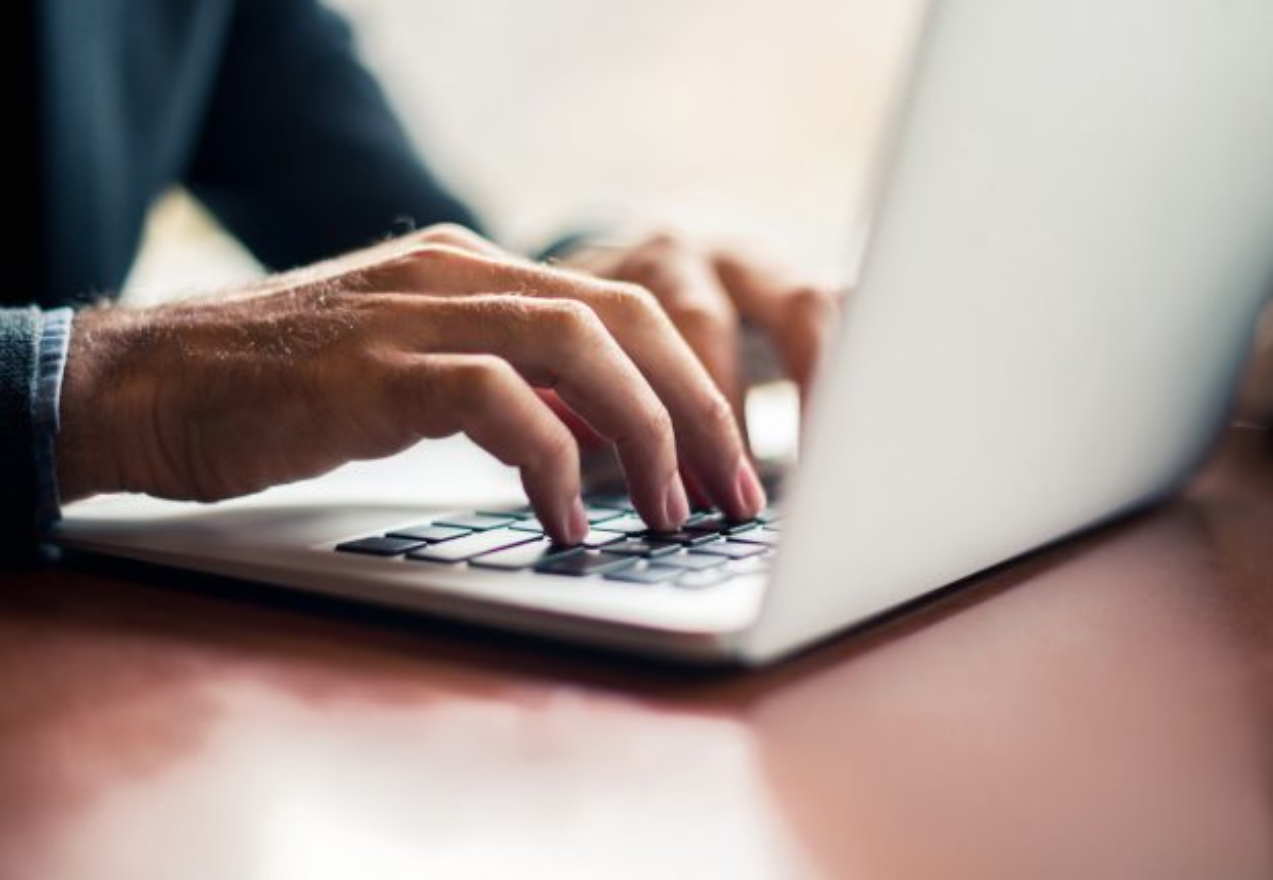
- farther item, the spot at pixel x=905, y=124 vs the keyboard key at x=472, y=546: The keyboard key at x=472, y=546.
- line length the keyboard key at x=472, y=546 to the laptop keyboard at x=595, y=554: 3.3 cm.
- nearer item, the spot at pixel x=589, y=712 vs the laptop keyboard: The spot at pixel x=589, y=712.
